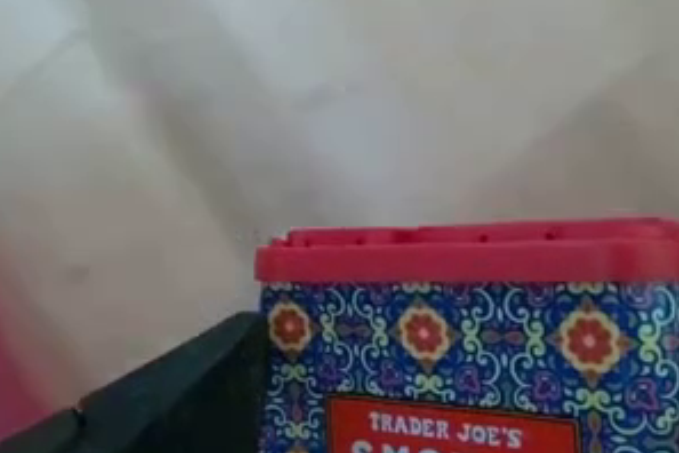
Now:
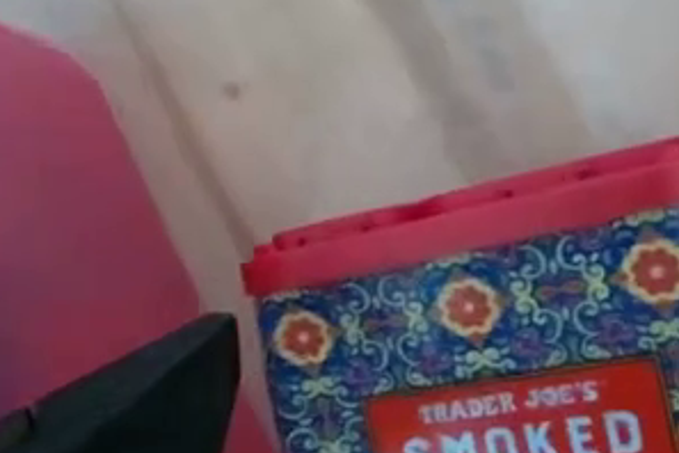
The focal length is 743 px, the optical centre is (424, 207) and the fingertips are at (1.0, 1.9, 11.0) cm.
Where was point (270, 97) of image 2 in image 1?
[110, 280]
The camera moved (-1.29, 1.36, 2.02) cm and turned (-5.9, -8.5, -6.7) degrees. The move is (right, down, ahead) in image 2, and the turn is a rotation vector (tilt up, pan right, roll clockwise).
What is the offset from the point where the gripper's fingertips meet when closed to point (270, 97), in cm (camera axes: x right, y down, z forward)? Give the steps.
Same point in image 1: (110, 280)
Lens distortion: small
Without the rotation = (110, 280) rotated by (5.9, 8.5, 6.7) degrees = (232, 173)
Disparity in y = 173 - 97 = 76 px
Pixels from centre = 173 - 207 = -34 px
Depth = (focal length × move down - pixels from centre × move ahead) / disparity = (743 × 1.36 - (-34) × 2.02) / 76 = (1010.48 - (-68.68)) / 76 = 1079.16 / 76 = 14.2 cm
Right of the camera = (x - centre x) × depth / focal length = (270 - 424) × 14.2 / 743 = -2.9 cm
Down from the camera = (y - centre y) × depth / focal length = (97 - 207) × 14.2 / 743 = -2.1 cm
From the fingertips = (right, down, depth) - fingertips = (-2.9, -2.1, 14.2) - (1.0, 1.9, 11.0) = (-3.9, -4.0, 3.2) cm
If I closed now, would that point be between the fingertips? no
